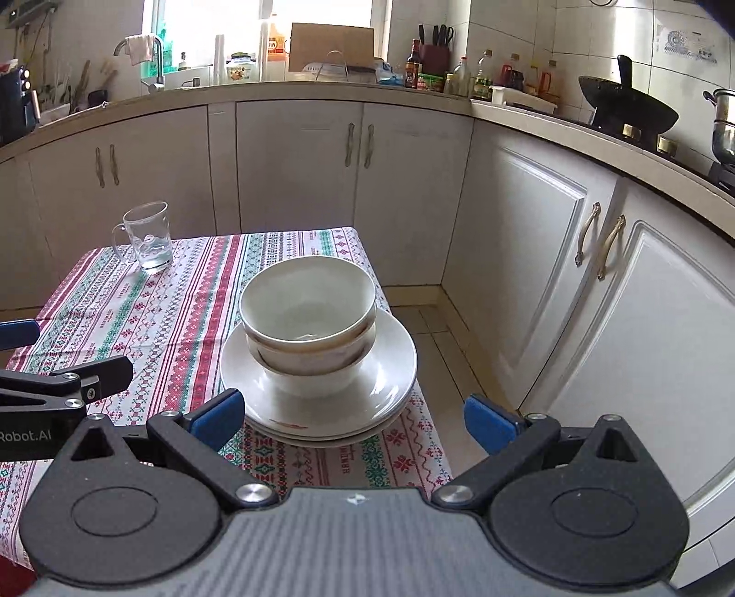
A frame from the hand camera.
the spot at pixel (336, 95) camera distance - 83.9 centimeters.
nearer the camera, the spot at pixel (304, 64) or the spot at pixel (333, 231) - The spot at pixel (333, 231).
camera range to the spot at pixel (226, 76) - 107.8 centimeters.
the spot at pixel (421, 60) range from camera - 112.6 centimeters.
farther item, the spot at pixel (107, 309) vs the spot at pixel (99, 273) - The spot at pixel (99, 273).
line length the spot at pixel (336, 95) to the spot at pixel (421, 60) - 62.0 centimeters.
